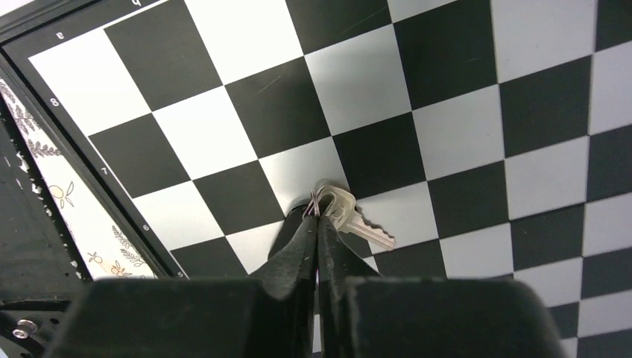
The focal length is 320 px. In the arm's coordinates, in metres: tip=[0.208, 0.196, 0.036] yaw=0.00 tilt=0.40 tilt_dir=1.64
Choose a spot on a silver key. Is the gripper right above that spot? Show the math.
Silver key: pixel (358, 219)
Spot straight below the gripper: (318, 209)
Offset right in the image ≈ 0.020 m
Offset up in the image ≈ -0.006 m
Image right, in the arm's axes = (cos(yaw), sin(yaw)) = (cos(0.00), sin(0.00)) = (1.000, 0.000)
Image up, in the arm's axes = (-sin(yaw), cos(yaw)) = (0.000, 1.000)
Move = offset right · image right + offset up · image up = 0.020 · (1.000, 0.000) + (-0.006) · (0.000, 1.000) = (0.020, -0.006) m
New position = tip + move = (0.208, 0.196) + (0.020, -0.006) = (0.228, 0.190) m
Length of the move = √(0.020² + (-0.006)²) = 0.021 m
Lined up (within 0.02 m)? 0.021 ≥ 0.02, so no
